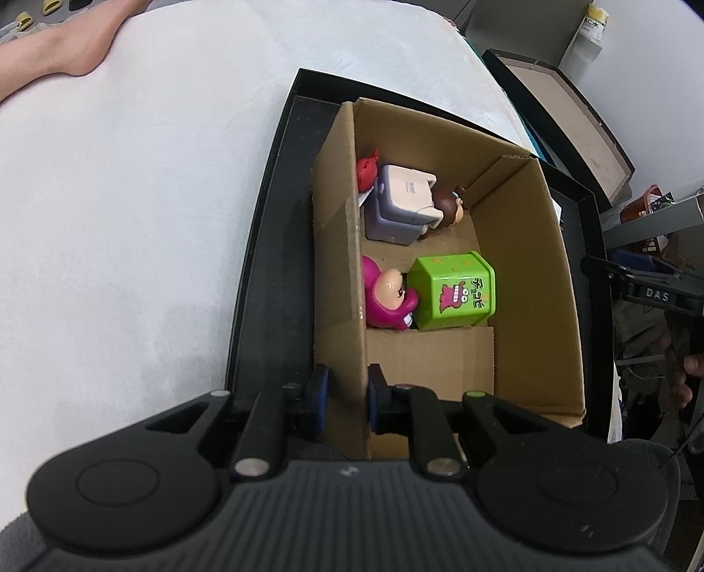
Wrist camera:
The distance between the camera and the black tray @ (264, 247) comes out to 231mm.
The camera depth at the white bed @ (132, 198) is 204mm.
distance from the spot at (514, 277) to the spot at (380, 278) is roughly 113mm
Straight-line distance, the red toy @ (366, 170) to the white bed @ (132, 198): 179mm.
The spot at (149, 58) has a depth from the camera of 232mm.
